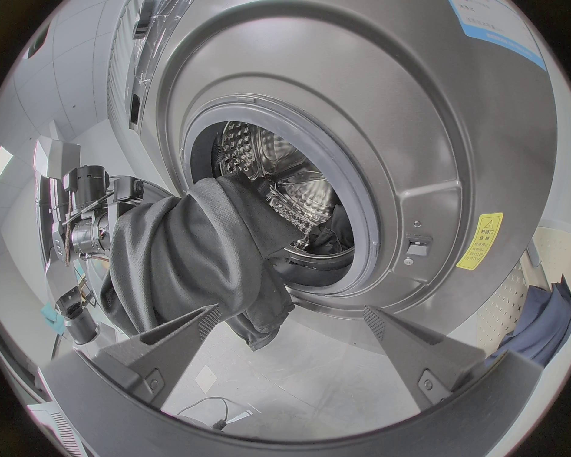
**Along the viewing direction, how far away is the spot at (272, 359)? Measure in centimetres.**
I'd say 44.1 centimetres.

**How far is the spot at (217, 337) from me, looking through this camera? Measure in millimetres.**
563 millimetres from the camera.

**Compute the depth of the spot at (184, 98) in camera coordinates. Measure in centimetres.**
Maybe 13.1 centimetres.

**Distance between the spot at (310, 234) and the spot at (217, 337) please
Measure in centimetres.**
It comes to 59.2 centimetres.

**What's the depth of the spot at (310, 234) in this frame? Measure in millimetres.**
Looks like 499 millimetres.

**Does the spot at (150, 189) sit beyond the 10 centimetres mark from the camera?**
yes

